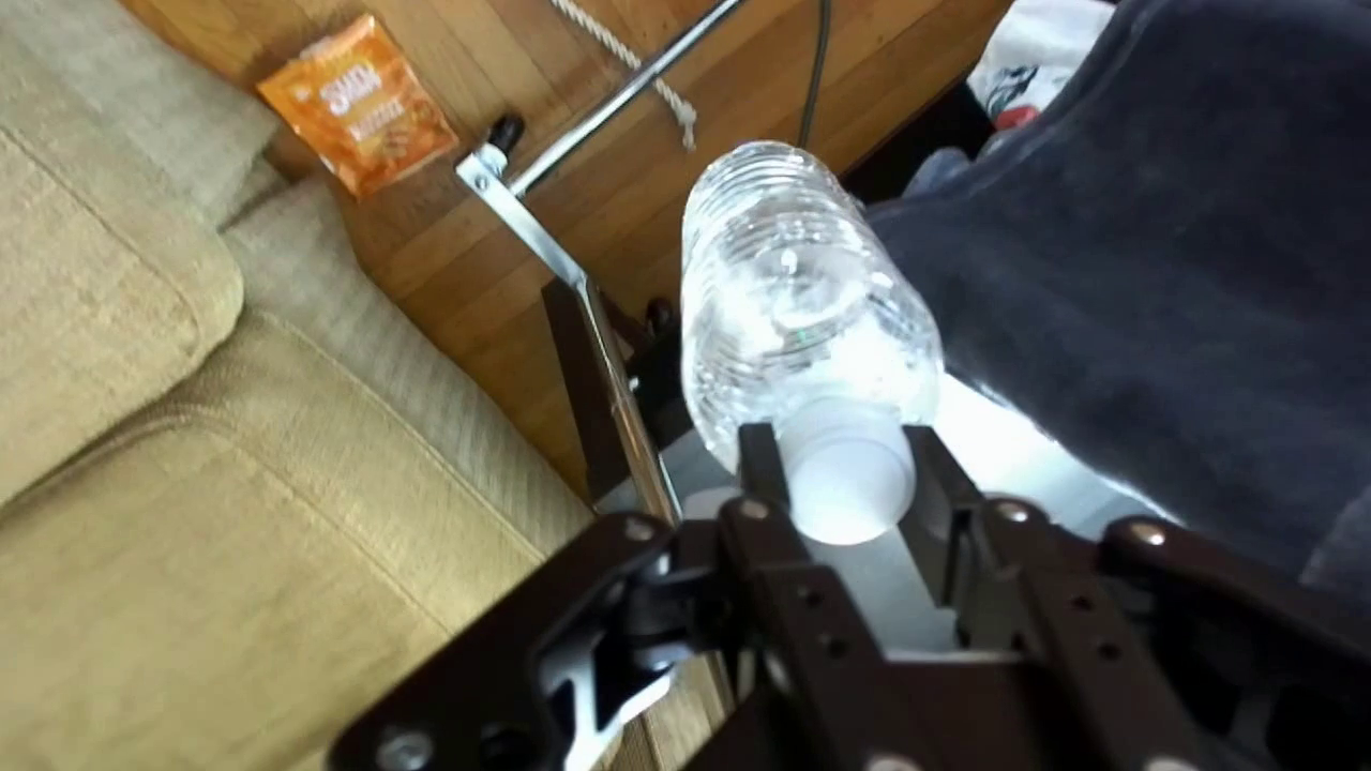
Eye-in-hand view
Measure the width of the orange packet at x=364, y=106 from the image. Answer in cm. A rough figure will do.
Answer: 14 centimeters
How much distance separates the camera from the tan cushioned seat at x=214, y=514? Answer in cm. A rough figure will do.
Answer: 52 centimeters
